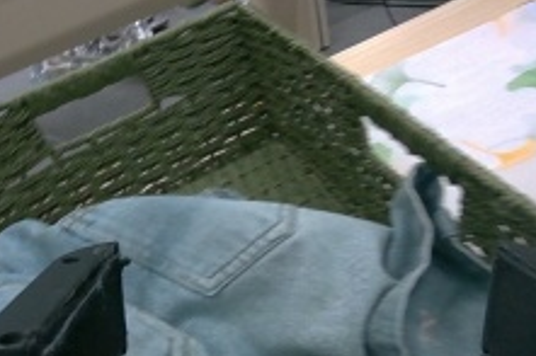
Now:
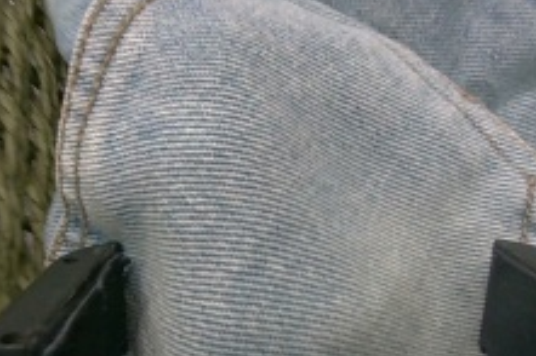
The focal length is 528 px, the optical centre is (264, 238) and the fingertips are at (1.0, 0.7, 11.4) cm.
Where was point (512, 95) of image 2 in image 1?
[182, 322]
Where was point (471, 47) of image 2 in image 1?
[155, 304]
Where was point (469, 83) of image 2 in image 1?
[158, 320]
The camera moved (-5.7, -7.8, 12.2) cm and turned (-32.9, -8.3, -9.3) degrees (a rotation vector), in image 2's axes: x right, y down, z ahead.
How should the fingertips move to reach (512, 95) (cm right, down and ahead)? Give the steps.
In image 1: (182, 322)
Lens distortion: small
Without the rotation = (182, 322) rotated by (32.9, 8.3, 9.3) degrees = (271, -3)
Shift in x = 271 − 512 = -241 px
Pixels from centre = 271 − 264 = 7 px
Depth = (focal length × move right − pixels from centre × move ahead) ÷ shift = (528 × (-5.7) − 7 × 12.2) ÷ (-241) = (-3009.6 − 85.4) ÷ (-241) = -3095 ÷ (-241) = 12.8 cm
Right of the camera = (x − centre x) × depth ÷ focal length = (512 − 264) × 12.8 ÷ 528 = 6.0 cm
Down from the camera = (y − centre y) × depth ÷ focal length = (95 − 238) × 12.8 ÷ 528 = -3.5 cm
From the fingertips = (right, down, depth) − fingertips = (6.0, -3.5, 12.8) − (1.0, 0.7, 11.4) = (5.0, -4.2, 1.4) cm
Between the fingers? no
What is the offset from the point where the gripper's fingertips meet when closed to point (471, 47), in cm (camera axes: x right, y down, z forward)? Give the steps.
In image 1: (155, 304)
Lens distortion: small
Without the rotation = (155, 304) rotated by (32.9, 8.3, 9.3) degrees = (244, -29)
Shift in x = 244 − 471 = -227 px
Pixels from centre = 244 − 264 = -20 px
Depth = (focal length × move right − pixels from centre × move ahead) ÷ shift = (528 × (-5.7) − (-20) × 12.2) ÷ (-227) = (-3009.6 − (-244)) ÷ (-227) = -2765.6 ÷ (-227) = 12.2 cm
Right of the camera = (x − centre x) × depth ÷ focal length = (471 − 264) × 12.2 ÷ 528 = 4.8 cm
Down from the camera = (y − centre y) × depth ÷ focal length = (47 − 238) × 12.2 ÷ 528 = -4.4 cm
From the fingertips = (right, down, depth) − fingertips = (4.8, -4.4, 12.2) − (1.0, 0.7, 11.4) = (3.8, -5.1, 0.8) cm
Between the fingers? no
